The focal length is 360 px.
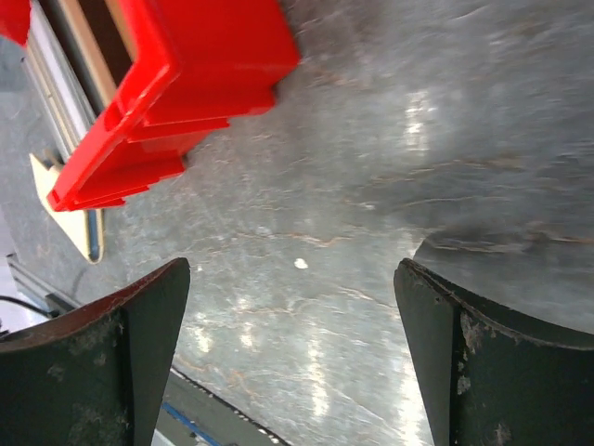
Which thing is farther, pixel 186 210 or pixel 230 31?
pixel 186 210

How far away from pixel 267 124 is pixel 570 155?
0.127m

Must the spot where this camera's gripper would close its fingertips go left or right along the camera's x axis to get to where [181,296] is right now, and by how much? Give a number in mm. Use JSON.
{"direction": "left", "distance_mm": 42}

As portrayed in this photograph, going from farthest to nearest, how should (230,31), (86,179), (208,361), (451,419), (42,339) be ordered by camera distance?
(208,361), (86,179), (230,31), (451,419), (42,339)

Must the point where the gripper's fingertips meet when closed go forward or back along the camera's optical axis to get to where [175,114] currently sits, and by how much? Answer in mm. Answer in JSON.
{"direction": "back", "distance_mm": 24}

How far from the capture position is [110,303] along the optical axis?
3.88 inches

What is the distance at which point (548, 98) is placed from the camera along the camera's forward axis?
4.40 inches

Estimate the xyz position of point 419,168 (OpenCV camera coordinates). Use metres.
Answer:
(0.049, -0.022, 0.144)

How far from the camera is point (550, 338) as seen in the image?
0.070 m

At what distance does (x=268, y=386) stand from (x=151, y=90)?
217mm

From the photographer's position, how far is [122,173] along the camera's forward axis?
18.8 cm

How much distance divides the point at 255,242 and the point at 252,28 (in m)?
0.119

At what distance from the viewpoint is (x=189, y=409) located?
0.355m

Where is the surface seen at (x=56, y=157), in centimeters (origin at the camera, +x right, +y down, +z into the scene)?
(-23.9, -6.7, 36.0)

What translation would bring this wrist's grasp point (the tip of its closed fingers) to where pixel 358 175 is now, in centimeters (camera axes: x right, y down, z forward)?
(3.0, -3.9, 1.2)

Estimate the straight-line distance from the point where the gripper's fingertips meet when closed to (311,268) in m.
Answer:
0.049

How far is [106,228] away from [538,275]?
1.149 ft

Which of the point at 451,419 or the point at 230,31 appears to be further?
the point at 230,31

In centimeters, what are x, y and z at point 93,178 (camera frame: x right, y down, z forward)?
(-9.6, -2.2, 17.2)

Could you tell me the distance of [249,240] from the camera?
0.222 metres

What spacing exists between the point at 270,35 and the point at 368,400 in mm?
188

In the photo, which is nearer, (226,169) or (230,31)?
(230,31)

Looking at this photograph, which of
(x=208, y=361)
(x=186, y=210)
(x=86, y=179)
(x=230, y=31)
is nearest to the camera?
(x=230, y=31)

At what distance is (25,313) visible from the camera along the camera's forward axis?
0.667 metres

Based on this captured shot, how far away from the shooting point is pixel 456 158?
134 millimetres

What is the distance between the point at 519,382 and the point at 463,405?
0.028 meters

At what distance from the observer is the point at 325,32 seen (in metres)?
0.151
